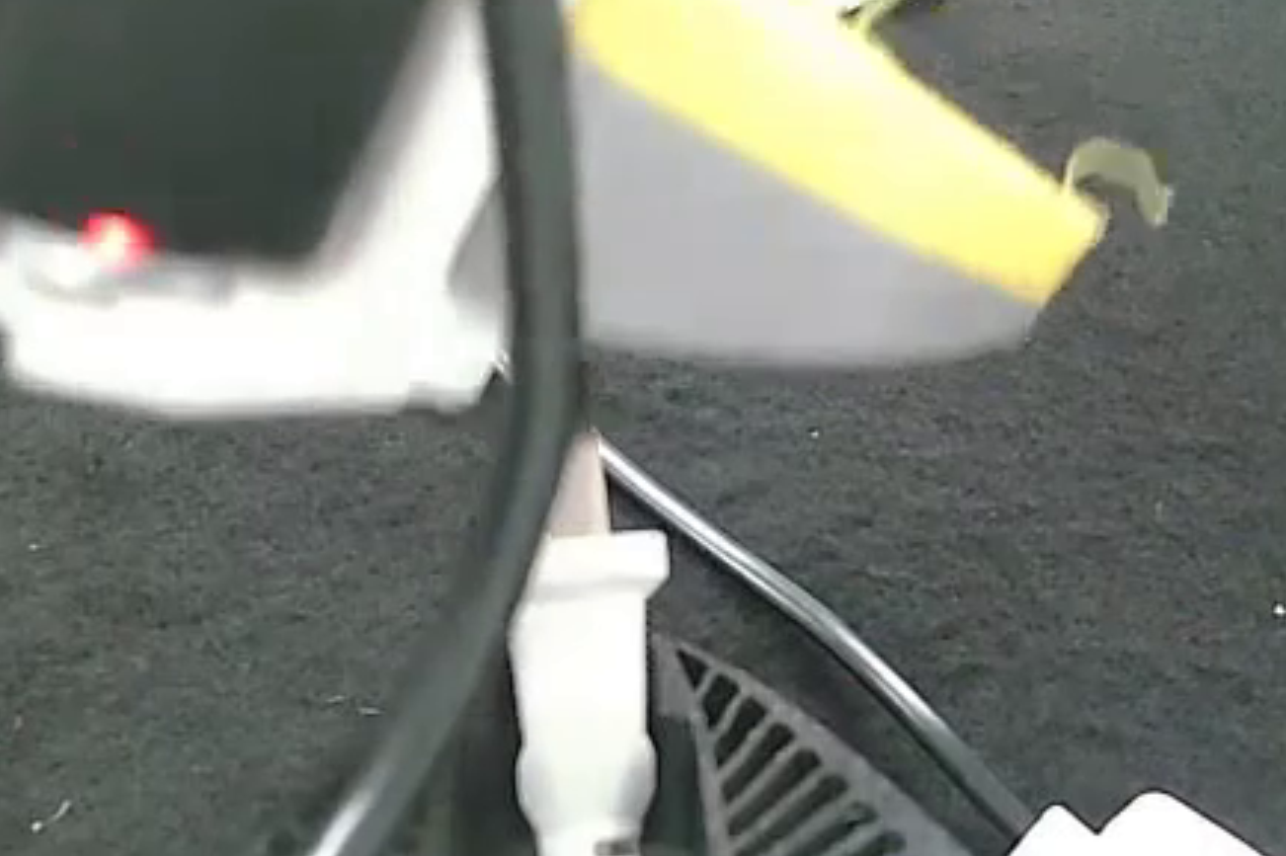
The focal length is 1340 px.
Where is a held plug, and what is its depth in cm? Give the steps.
Pixel: (582, 765)
Edges: (520, 733), (650, 741)
Size in pixels = √((650 − 520)² + (741 − 733)²) = 130 px
True size ≈ 1.1 cm
Distance from the camera = focal length × true size / size in pixels = 1340 × 1.1 / 130 = 11.3 cm
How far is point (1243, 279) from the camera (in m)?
0.259
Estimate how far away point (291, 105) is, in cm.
6.8
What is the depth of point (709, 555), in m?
0.206
